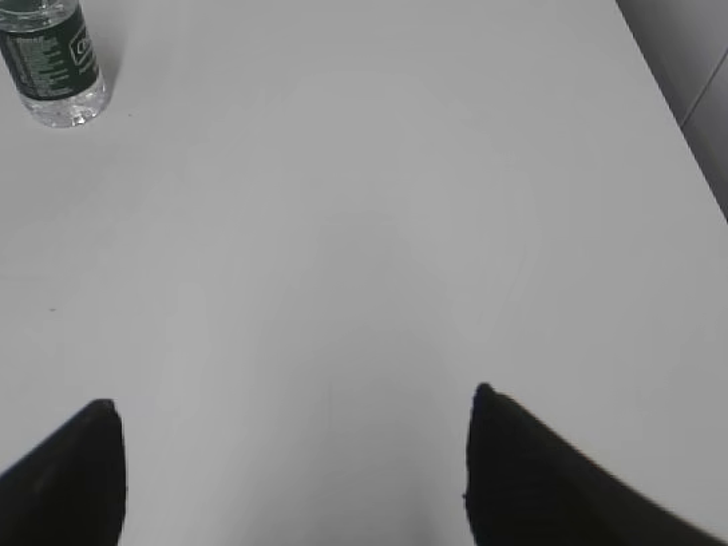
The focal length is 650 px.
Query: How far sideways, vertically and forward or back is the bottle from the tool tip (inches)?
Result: Left by 6 in, then up by 1 in, then forward by 14 in.
